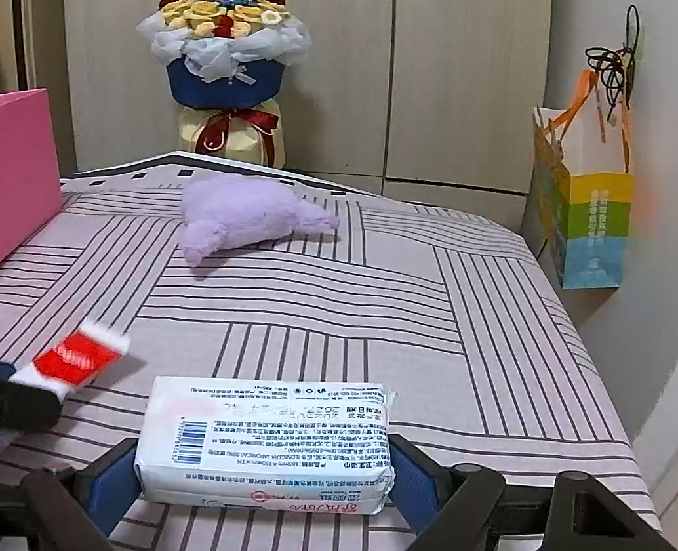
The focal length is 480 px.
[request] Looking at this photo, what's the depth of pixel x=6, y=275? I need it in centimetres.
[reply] Approx. 28.0 centimetres.
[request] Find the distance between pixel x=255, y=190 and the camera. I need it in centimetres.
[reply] Approx. 31.4 centimetres.
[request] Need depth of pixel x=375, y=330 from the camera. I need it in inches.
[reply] Approx. 10.3 inches.
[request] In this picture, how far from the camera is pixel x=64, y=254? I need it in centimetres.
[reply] Approx. 30.9 centimetres.
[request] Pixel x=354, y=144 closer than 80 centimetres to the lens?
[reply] No.
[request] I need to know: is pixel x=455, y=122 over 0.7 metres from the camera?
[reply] Yes.
